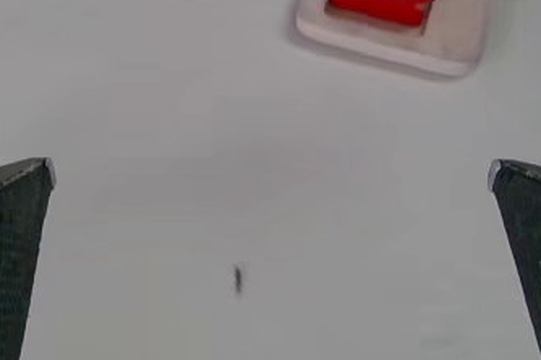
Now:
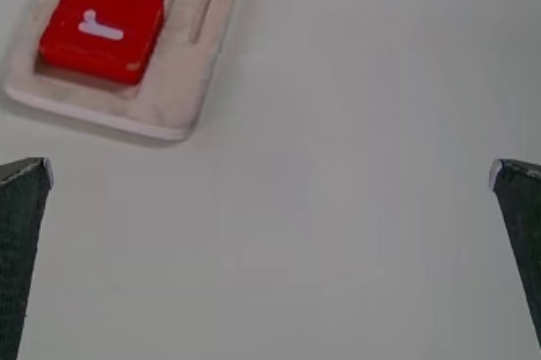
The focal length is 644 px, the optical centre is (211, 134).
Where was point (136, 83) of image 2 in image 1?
[421, 22]
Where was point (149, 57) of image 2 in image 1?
out of view
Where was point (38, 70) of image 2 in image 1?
[328, 10]
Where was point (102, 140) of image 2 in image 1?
[390, 72]
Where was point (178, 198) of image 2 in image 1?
[467, 126]
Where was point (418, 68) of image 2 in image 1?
out of view
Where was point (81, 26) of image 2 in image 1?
out of view
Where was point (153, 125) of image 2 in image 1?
[439, 59]
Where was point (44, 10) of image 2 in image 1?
out of view
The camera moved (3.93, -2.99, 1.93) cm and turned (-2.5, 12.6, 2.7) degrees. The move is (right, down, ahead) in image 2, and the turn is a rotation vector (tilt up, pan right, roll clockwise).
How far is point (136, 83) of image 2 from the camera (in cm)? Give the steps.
In image 1: (421, 22)
Lens distortion: small
With the camera's turn undone = (421, 22) rotated by (2.5, -12.6, -2.7) degrees = (268, -8)
Shift in x = 268 - 136 = 132 px
Pixels from centre = 268 - 211 = 57 px
Depth = (focal length * move right - pixels from centre * move ahead) / shift = (644 * 3.93 - 57 * 1.93) / 132 = (2530.92 - 110.01) / 132 = 2420.91 / 132 = 18.3 cm
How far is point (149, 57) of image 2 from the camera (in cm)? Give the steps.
In image 1: out of view, so can't triangulate
Depth ~ 18.7 cm
